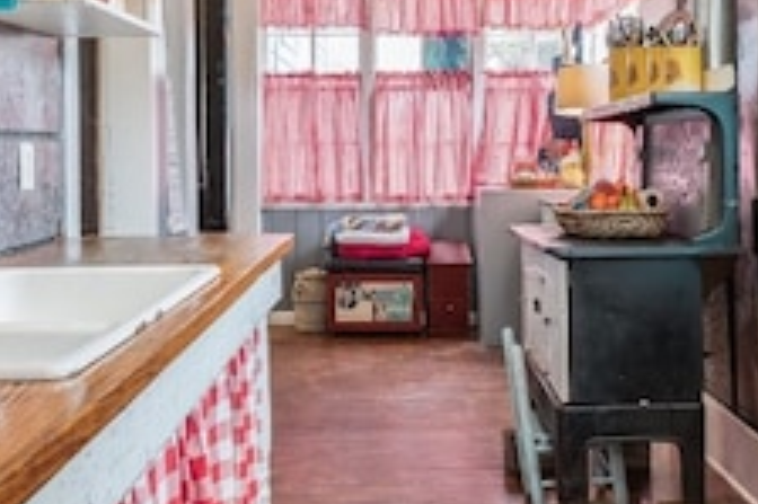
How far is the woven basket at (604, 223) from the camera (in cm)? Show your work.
Edge pixels: (555, 222), (668, 227)
Actual size ≈ 32.0 cm
Apparent size = √((668 - 555)² + (227 - 222)²) = 113 px
Focal length ≈ 950 px
Distance from the camera = focal length × actual size / apparent size = 950 × 32.0 / 113 = 269.0 cm
